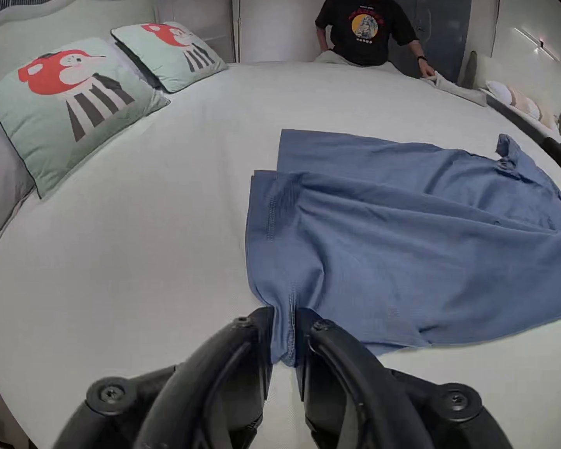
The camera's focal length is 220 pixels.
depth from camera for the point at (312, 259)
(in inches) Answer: About 7.1 in
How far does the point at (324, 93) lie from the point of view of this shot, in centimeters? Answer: About 49.5 cm
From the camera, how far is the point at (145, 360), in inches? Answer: About 4.9 in
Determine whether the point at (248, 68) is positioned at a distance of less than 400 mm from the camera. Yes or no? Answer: No
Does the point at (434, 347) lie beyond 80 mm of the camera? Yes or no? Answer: Yes
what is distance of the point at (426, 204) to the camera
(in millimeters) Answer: About 206 mm
